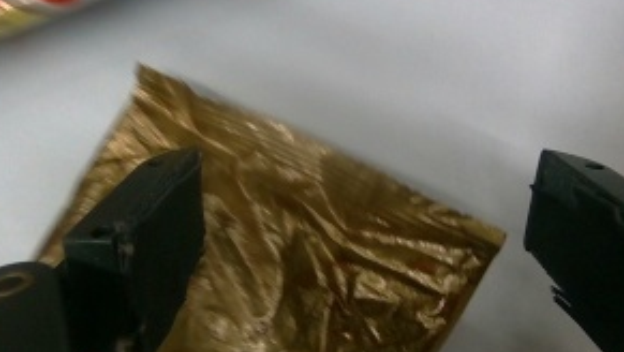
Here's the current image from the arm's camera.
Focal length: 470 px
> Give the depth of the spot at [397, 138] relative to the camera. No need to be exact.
13 cm.
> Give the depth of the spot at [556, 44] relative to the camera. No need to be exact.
14 cm.
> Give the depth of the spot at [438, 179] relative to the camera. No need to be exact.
13 cm.
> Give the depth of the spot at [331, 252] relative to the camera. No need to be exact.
10 cm.
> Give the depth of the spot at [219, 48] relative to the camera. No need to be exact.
14 cm.
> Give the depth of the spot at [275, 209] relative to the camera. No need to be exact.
11 cm.
